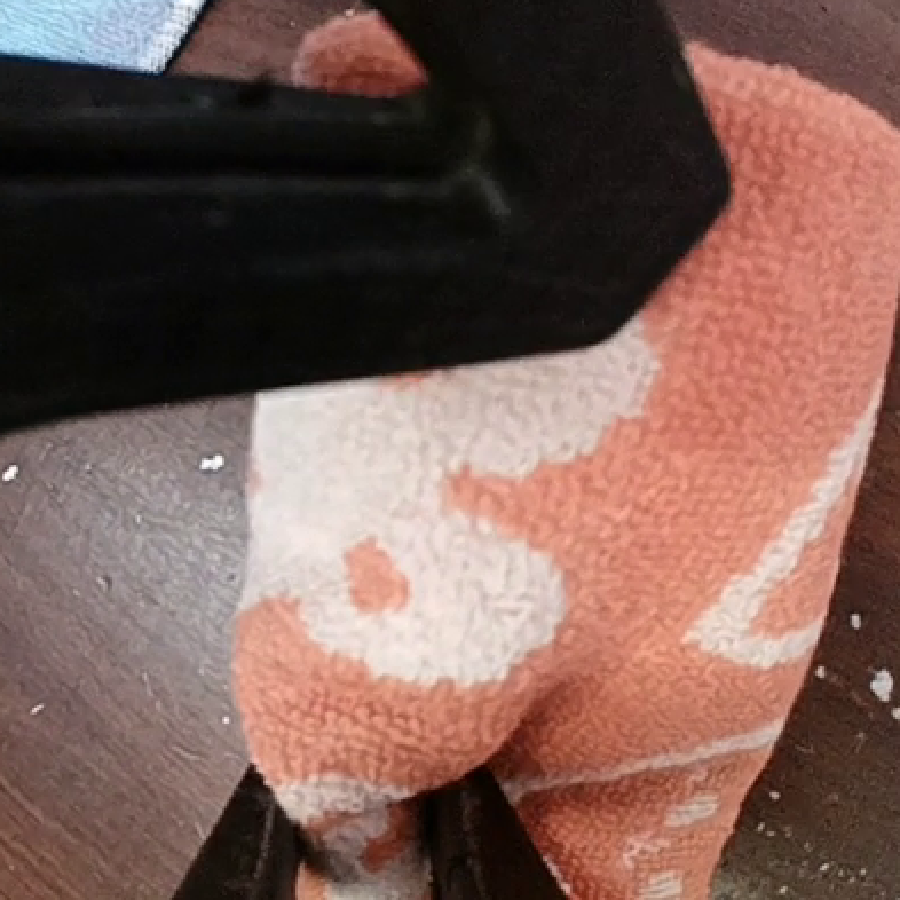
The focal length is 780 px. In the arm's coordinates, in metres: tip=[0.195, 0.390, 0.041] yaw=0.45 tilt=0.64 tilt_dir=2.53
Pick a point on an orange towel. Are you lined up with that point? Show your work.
Orange towel: pixel (553, 569)
Going straight down, the gripper lands at: (369, 775)
Error right in the image ≈ 0.027 m
Error up in the image ≈ 0.033 m
Image right, in the arm's axes = (cos(yaw), sin(yaw)) = (cos(0.45), sin(0.45)) = (0.900, 0.435)
Image up, in the arm's axes = (-sin(yaw), cos(yaw)) = (-0.435, 0.900)
Move = error right × image right + error up × image up = 0.027 × (0.900, 0.435) + 0.033 × (-0.435, 0.900) = (0.010, 0.041) m
Target = tip + move = (0.195, 0.390) + (0.010, 0.041) = (0.205, 0.431) m
Length of the move = √(0.010² + 0.041²) = 0.042 m
Lined up (within 0.02 m)? 0.042 ≥ 0.02, so no
